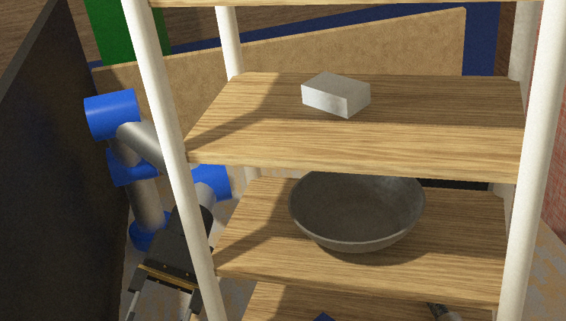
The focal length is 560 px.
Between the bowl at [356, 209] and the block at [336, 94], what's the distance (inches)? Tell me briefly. About 6.8 inches.
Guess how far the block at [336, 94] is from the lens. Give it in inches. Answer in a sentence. I'd estimate 21.6 inches.
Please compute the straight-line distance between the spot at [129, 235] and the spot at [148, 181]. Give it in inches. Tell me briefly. About 5.4 inches apart.
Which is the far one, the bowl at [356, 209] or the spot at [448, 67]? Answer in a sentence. The spot at [448, 67] is further away.
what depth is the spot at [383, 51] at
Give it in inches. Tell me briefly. Maybe 50.4 inches.
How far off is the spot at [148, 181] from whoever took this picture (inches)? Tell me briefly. About 42.1 inches.
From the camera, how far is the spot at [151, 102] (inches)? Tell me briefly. Close to 19.5 inches.
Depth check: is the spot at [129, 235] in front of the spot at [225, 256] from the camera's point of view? No
